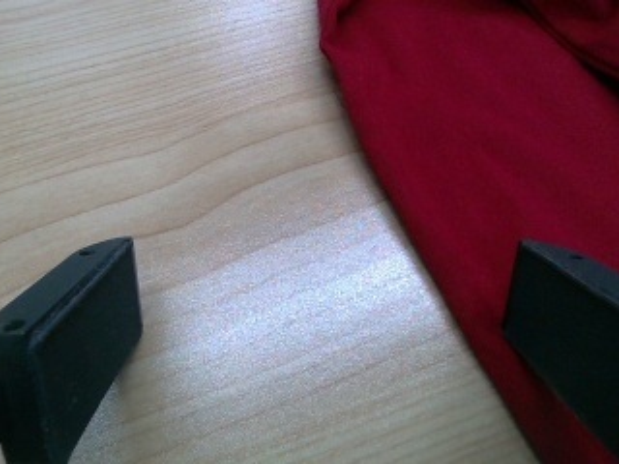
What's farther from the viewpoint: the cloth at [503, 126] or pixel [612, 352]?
the cloth at [503, 126]
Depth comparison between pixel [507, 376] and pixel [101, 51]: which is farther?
pixel [101, 51]
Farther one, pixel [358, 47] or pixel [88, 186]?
pixel [358, 47]
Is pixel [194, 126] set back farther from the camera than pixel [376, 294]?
yep
